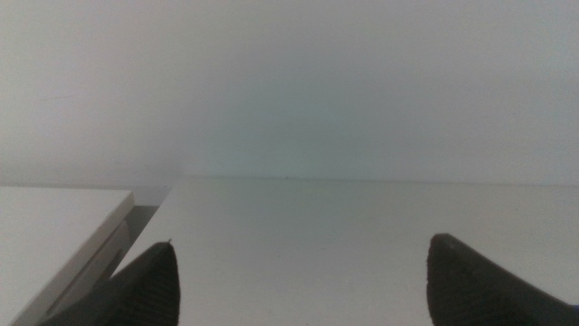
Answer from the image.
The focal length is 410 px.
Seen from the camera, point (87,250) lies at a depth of 47.8 centimeters.
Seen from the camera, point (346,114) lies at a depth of 61.4 centimeters.
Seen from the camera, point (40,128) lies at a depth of 63.6 centimeters.
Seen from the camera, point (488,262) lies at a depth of 9.7 centimeters.
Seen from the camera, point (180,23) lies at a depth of 56.8 centimeters.
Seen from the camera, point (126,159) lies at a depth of 65.7 centimeters.
